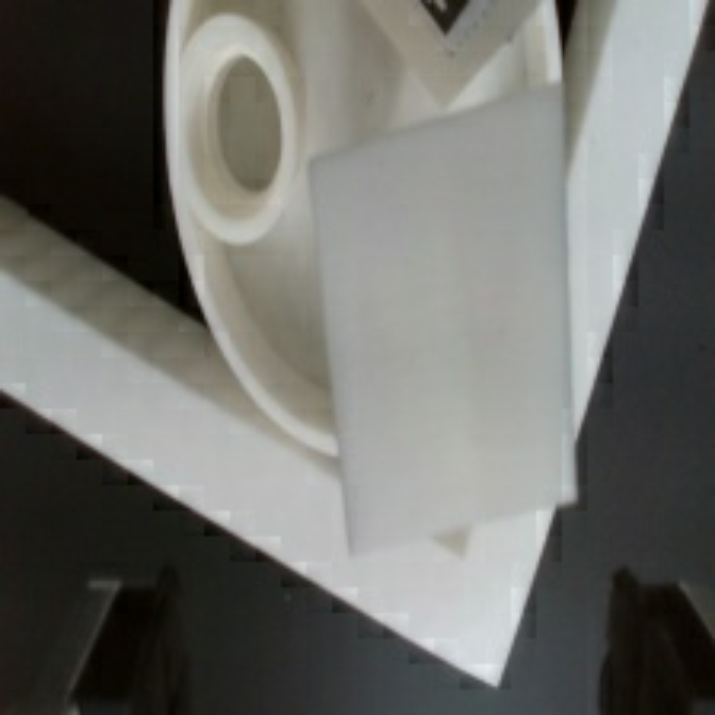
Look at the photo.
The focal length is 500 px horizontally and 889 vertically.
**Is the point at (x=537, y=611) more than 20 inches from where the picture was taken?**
no

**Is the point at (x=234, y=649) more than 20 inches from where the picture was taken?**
no

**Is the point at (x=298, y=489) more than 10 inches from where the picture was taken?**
no

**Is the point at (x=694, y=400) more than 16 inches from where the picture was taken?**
no

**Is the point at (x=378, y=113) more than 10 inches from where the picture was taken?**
no

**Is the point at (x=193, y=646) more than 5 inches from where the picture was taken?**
yes

